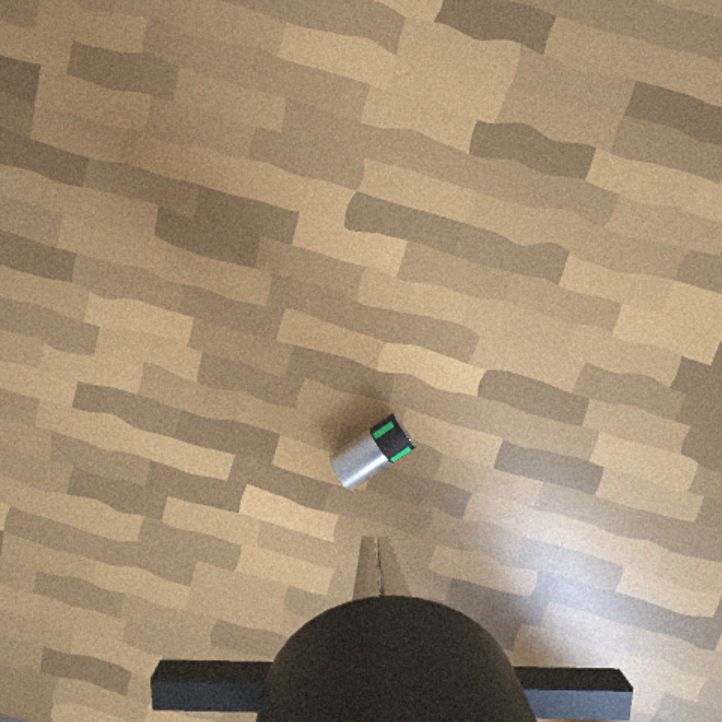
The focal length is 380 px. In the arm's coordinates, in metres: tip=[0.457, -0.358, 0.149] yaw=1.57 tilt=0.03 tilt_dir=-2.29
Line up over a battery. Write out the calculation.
Battery: pixel (372, 452)
Where the gripper would land: (371, 467)
Gap right in the image ≈ 0.001 m
Gap up in the image ≈ 0.010 m
Image right, in the arm's axes = (cos(yaw), sin(yaw)) = (cos(1.57), sin(1.57)) = (0.001, 1.000)
Image up, in the arm's axes = (-sin(yaw), cos(yaw)) = (-1.000, 0.001)
Move = gap right × image right + gap up × image up = 0.001 × (0.001, 1.000) + 0.010 × (-1.000, 0.001) = (-0.010, 0.001) m
Goal = tip + move = (0.457, -0.358) + (-0.010, 0.001) = (0.447, -0.357) m
Length of the move = √((-0.010)² + 0.001²) = 0.010 m
Lined up to begin with (within 0.02 m)? 0.010 < 0.02, so yes
